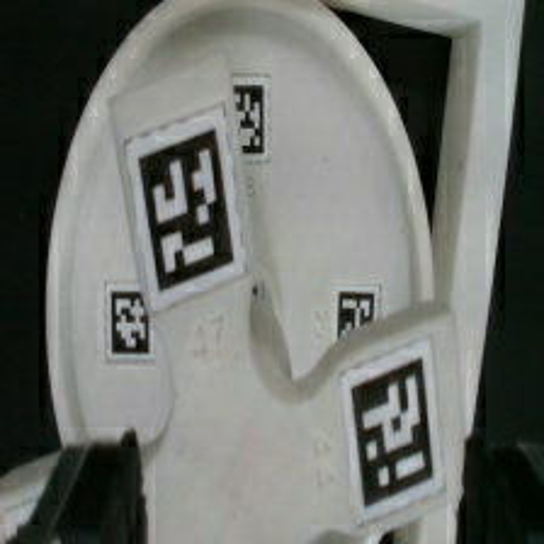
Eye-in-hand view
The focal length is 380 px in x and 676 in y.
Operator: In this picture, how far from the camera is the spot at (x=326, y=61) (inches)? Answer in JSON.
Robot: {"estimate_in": 7.9}
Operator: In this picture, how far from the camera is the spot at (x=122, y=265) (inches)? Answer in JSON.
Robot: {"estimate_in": 8.3}
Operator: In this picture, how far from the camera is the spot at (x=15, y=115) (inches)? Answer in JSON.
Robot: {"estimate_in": 8.1}
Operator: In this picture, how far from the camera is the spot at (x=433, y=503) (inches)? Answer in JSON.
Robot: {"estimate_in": 4.3}
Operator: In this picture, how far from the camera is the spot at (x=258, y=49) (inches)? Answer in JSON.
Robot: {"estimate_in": 8.0}
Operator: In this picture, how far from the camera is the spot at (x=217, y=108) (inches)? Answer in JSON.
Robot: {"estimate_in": 3.8}
